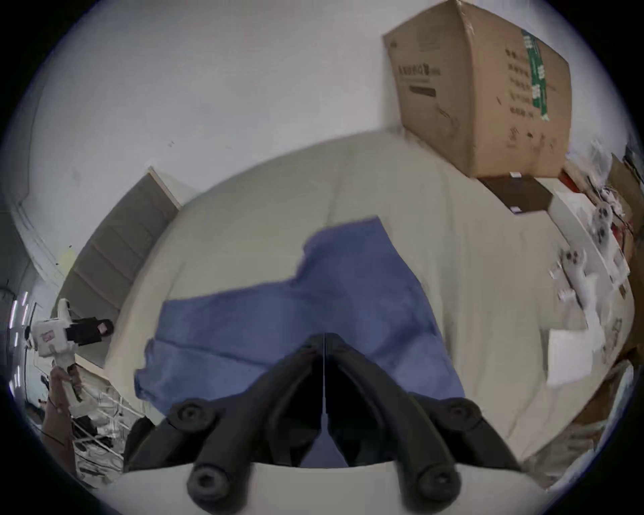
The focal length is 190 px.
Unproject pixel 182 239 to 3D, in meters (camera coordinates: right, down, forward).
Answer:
(-0.599, -0.077, 0.674)

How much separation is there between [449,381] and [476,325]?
8.9 centimetres

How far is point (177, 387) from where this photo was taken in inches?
10.17

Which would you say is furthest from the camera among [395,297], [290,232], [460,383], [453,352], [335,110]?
[335,110]

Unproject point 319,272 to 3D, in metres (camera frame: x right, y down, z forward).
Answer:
(-0.004, 0.027, 0.337)

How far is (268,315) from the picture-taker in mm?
313

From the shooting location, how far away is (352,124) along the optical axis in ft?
2.628

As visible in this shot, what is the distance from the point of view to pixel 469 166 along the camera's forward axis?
0.375 m

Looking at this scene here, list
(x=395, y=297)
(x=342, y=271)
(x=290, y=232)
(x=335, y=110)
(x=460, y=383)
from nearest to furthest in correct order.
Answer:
(x=460, y=383)
(x=395, y=297)
(x=342, y=271)
(x=290, y=232)
(x=335, y=110)

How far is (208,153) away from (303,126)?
1.853 feet

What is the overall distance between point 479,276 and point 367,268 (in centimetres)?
19.4

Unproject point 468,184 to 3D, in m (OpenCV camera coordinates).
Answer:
(0.382, -0.191, 0.377)

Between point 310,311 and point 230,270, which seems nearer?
point 310,311

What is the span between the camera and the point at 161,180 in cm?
93.0

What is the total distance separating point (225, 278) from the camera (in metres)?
0.418

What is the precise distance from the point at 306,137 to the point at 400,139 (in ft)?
1.570

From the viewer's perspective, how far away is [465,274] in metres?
0.252

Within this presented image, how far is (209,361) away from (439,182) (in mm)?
658

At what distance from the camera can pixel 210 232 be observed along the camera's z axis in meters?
0.603

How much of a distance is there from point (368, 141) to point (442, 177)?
16.65 inches

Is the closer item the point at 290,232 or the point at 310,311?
the point at 310,311

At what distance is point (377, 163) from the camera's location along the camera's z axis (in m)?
0.546

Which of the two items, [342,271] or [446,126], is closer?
[342,271]
